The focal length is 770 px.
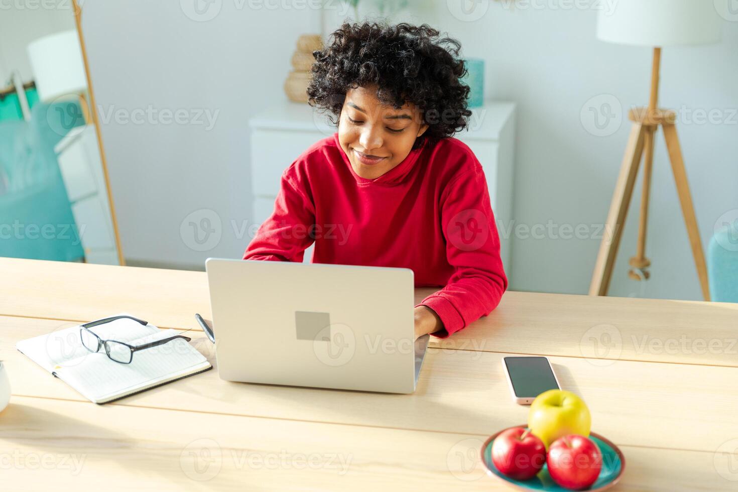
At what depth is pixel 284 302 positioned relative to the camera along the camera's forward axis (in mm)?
1118

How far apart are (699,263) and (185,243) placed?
216 cm

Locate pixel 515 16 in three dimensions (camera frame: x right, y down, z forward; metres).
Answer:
(0.54, -0.85, 2.85)

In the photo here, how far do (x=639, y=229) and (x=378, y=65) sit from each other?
1668 millimetres

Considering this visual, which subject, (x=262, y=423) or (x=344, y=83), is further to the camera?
(x=344, y=83)

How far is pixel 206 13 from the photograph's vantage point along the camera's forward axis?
10.3 feet

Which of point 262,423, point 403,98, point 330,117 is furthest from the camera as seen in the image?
point 330,117

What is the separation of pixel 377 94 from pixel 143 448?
0.75 metres

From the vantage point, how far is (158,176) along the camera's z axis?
11.2ft

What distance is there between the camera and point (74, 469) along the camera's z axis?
98 cm

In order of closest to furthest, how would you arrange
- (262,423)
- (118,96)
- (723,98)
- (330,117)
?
1. (262,423)
2. (330,117)
3. (723,98)
4. (118,96)

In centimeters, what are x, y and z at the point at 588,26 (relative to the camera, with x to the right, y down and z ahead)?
(80, -80, 280)

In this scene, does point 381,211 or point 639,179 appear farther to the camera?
point 639,179

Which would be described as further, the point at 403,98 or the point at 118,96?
the point at 118,96

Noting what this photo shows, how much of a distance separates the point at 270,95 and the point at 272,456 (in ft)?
7.76

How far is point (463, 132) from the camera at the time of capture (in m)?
2.56

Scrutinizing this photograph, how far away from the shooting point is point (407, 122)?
146 centimetres

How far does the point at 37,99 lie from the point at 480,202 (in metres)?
1.85

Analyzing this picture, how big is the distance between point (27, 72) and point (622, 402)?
2.34m

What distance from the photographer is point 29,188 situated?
8.78 feet

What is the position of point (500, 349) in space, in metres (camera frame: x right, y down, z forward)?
(0.22, 0.17, 1.30)

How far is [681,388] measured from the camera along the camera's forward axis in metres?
1.18

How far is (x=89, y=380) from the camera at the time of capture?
1194 millimetres
